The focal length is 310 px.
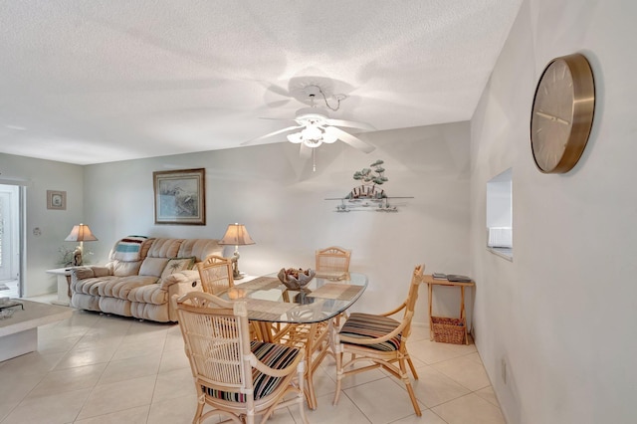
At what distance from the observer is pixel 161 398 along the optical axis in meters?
2.33

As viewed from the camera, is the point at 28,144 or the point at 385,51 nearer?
the point at 385,51

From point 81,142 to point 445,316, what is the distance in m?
5.49

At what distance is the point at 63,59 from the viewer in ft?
6.97

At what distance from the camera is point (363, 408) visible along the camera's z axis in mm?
2184

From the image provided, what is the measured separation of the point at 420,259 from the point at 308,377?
7.01 ft

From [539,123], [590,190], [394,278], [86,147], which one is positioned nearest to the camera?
[590,190]

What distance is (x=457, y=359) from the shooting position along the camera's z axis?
2922 mm

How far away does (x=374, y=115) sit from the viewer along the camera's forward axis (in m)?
3.37

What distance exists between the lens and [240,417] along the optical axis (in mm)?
1669

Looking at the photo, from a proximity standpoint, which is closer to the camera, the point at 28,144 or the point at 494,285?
the point at 494,285

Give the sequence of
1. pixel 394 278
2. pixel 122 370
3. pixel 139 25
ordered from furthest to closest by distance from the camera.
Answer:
1. pixel 394 278
2. pixel 122 370
3. pixel 139 25

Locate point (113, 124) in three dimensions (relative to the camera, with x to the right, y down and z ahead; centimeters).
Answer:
(-243, -103, 364)

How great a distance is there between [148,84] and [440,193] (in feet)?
10.5

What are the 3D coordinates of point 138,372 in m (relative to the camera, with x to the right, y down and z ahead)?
(-1.61, 1.44, 2.74)

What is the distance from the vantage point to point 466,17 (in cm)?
172

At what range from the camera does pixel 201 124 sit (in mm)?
3662

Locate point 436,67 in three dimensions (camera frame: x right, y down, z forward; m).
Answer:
(0.88, -1.08, 2.29)

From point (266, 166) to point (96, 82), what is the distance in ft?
7.89

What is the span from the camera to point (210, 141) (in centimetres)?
448

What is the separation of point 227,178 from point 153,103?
6.64 feet

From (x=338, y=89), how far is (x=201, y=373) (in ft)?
7.56

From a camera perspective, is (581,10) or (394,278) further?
(394,278)
